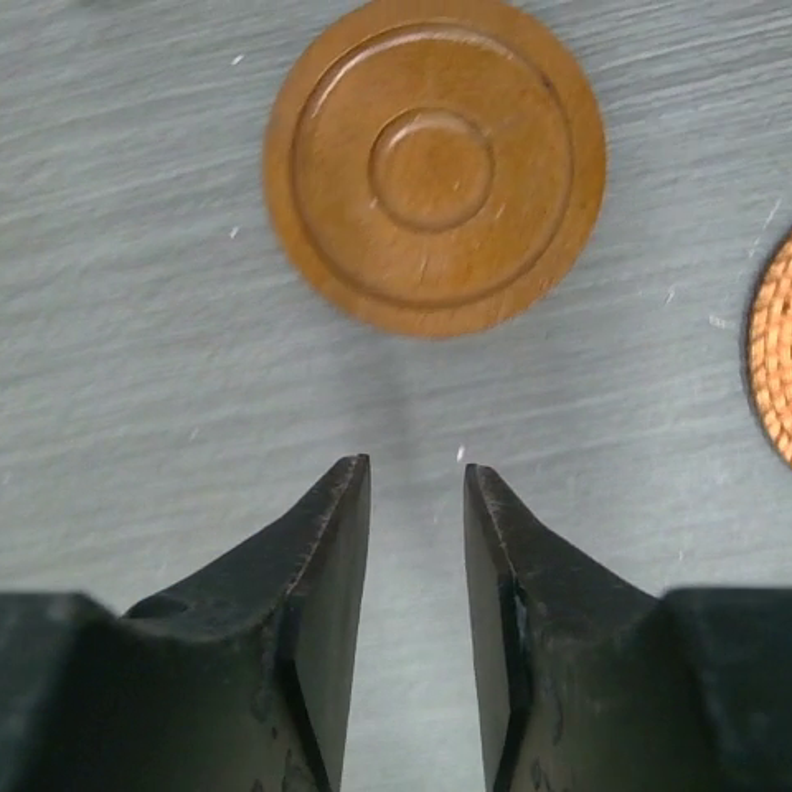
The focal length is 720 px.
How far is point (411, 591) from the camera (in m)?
0.248
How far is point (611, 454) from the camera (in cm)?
23.9
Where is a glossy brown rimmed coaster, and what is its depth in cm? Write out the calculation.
Position in the image: (438, 132)
Edges: (264, 168), (604, 168)
Span in the image = 604 − 264 = 340 px
Physical span ≈ 10.9 cm
Depth = focal length × physical span / span in the image = 720 × 10.9 / 340 = 23.1 cm
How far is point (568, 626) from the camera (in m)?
0.068
